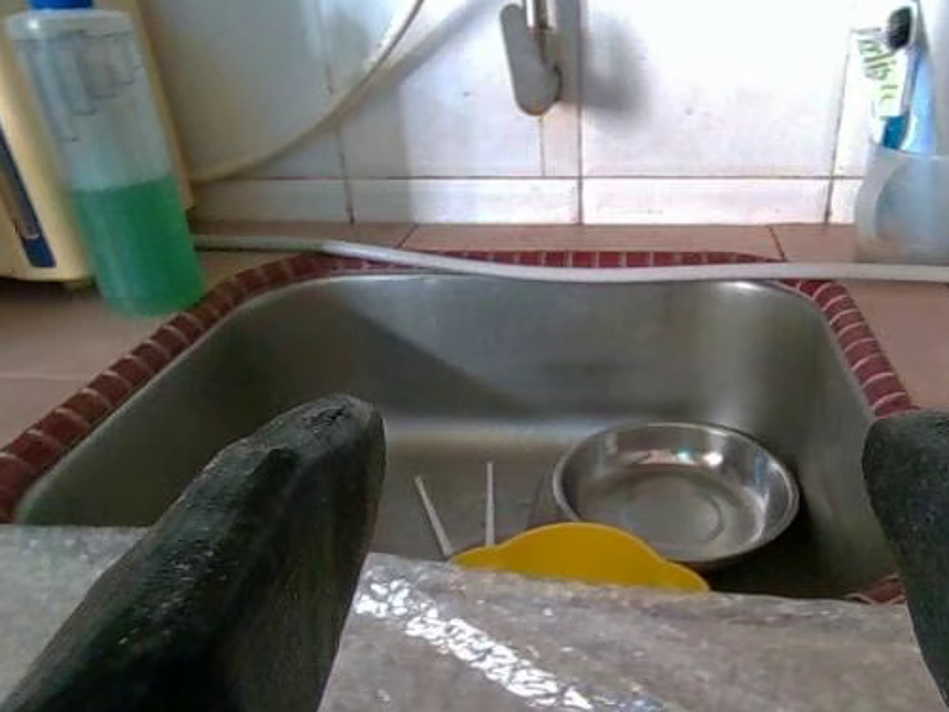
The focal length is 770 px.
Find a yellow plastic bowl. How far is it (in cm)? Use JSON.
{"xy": [591, 553], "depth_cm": 44.3}
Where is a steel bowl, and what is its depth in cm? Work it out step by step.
Pixel: (698, 491)
Endpoints: (573, 447), (787, 525)
Size in pixels = sqrt((787 - 573)**2 + (525 - 447)**2) = 228 px
Physical size ~ 16.7 cm
Depth = focal length * physical size / size in pixels = 770 * 16.7 / 228 = 56.4 cm
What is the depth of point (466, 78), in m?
0.578
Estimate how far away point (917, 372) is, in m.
0.399
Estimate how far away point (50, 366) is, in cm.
43.8
